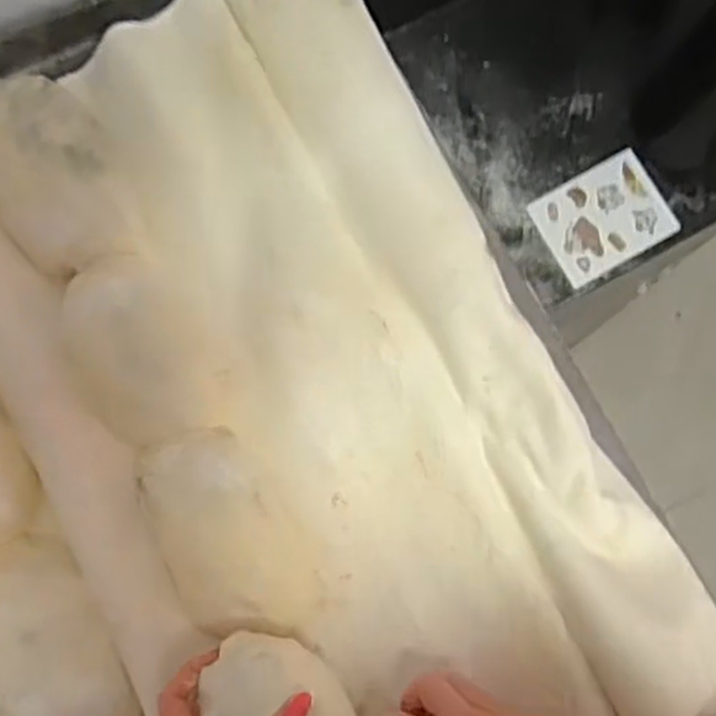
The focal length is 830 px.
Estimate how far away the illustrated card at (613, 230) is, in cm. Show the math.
Edges: (549, 253), (658, 187)
Real size ≈ 10.7 cm
Size in the image = sqrt((658 - 549)^2 + (253 - 187)^2) = 127 px
Depth = focal length * real size / size in the image = 830 * 10.7 / 127 = 69.9 cm
